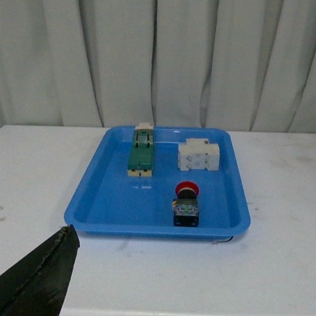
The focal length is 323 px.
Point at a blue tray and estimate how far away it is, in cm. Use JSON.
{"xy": [110, 206], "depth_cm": 51.8}
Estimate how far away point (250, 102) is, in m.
0.706
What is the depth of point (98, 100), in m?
0.726
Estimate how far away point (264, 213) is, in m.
0.512
